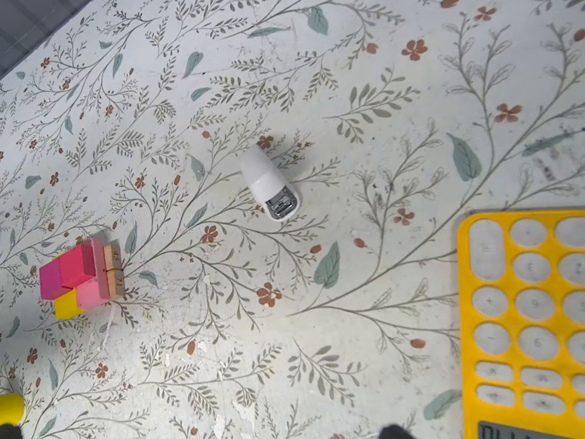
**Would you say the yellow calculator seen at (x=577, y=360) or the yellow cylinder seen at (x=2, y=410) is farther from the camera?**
The yellow cylinder

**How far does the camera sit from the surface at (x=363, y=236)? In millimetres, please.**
About 283 mm

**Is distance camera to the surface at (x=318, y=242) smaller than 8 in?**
No

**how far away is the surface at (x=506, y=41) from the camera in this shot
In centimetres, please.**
About 29.7 cm

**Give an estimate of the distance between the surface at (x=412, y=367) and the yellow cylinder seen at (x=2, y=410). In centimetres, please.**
About 37.4 cm

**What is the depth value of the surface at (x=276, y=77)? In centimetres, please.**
About 34.4 cm

